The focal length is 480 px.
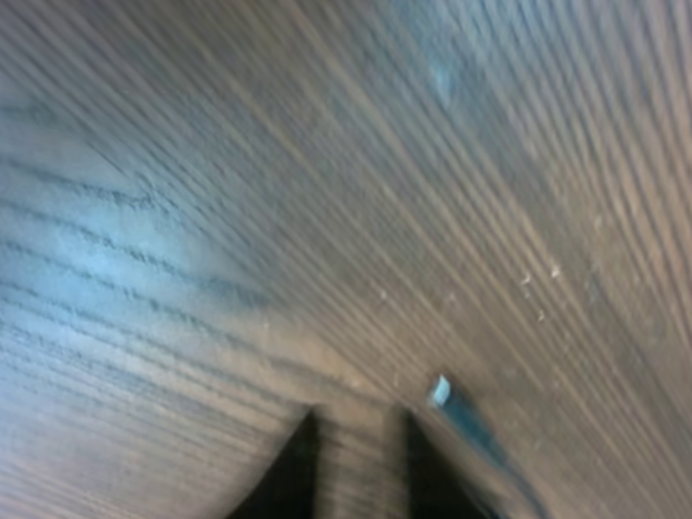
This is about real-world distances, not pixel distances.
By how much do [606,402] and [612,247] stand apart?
0.279 feet

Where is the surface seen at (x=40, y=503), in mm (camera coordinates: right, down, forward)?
(-124, 100, 198)

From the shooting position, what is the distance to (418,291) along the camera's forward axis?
16.3 centimetres

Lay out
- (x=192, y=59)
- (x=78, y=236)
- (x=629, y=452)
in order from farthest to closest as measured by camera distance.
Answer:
(x=629, y=452) > (x=78, y=236) > (x=192, y=59)

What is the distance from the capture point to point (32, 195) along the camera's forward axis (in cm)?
13.1

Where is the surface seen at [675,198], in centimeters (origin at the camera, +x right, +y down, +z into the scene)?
(11.1, -2.0, 15.4)

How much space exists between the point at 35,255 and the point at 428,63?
123 millimetres

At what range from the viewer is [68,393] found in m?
0.169

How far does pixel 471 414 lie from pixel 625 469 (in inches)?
4.25

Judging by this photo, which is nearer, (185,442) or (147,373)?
(147,373)

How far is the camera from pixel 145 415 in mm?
179

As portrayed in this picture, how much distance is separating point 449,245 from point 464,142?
0.112 feet

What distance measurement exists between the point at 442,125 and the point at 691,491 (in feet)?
0.883

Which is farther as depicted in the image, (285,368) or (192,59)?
(285,368)

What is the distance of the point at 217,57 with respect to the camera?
0.118 m

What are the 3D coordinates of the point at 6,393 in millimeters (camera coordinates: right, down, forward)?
(-116, 46, 166)

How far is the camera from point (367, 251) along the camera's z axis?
0.498ft

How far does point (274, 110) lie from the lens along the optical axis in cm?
12.6

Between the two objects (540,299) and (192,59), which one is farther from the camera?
(540,299)

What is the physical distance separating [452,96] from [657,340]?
0.460 ft

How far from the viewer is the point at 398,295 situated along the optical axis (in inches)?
6.39

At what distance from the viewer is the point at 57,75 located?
0.117 m

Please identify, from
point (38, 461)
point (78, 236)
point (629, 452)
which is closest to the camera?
point (78, 236)
